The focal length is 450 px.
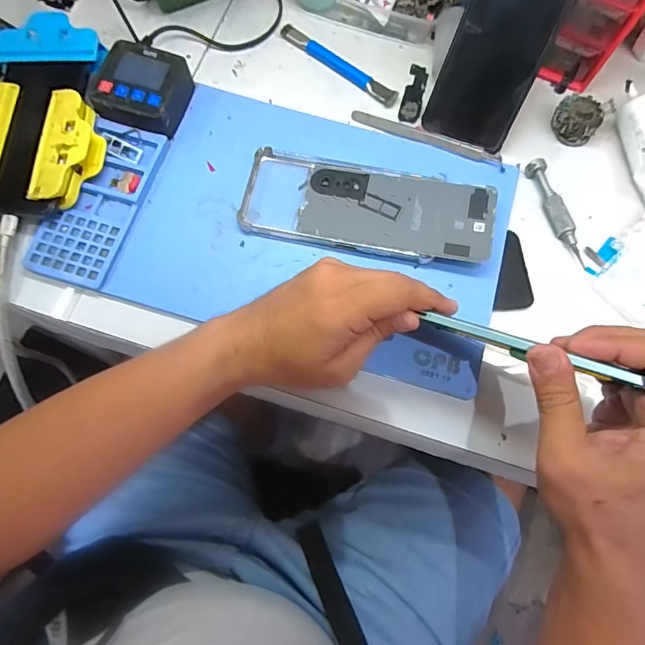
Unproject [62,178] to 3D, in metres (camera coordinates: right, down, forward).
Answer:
(-0.211, -0.117, 0.366)

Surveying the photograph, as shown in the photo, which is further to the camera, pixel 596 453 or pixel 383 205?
pixel 383 205

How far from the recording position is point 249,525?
18.39 inches

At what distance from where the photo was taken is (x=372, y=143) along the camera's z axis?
1.364 ft

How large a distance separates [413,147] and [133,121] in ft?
0.825

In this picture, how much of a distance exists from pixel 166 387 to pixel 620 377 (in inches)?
10.83

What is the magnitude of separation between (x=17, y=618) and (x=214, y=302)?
0.314m

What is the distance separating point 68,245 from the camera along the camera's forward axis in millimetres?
375

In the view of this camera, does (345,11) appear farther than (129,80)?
Yes

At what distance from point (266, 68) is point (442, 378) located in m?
0.349

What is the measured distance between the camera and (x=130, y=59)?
1.298ft

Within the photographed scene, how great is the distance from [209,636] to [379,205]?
35.8 centimetres

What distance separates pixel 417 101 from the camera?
0.435 meters

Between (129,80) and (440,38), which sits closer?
(129,80)

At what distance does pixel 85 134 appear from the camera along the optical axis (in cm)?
37.3

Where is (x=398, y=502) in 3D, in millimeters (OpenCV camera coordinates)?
(88, 207, 515)

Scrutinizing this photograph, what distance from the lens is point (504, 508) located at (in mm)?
511

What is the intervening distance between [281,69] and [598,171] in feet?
1.058

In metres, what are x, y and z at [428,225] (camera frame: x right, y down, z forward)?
(0.088, -0.081, 0.372)

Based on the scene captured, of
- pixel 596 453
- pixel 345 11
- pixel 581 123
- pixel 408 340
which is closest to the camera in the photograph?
pixel 596 453

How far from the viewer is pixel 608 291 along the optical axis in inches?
14.86

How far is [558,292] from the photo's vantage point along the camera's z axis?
0.383 m

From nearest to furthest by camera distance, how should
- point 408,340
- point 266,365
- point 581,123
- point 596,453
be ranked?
point 596,453 → point 266,365 → point 408,340 → point 581,123
